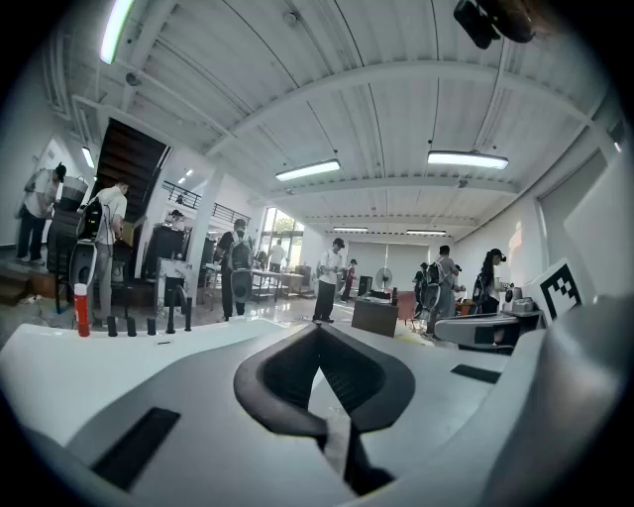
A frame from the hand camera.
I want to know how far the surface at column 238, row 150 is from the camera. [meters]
2.57 m.
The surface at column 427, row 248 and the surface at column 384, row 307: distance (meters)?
5.06 m.
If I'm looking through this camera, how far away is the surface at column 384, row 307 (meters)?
1.69 m.
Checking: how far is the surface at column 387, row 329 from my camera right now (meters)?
1.63 m.
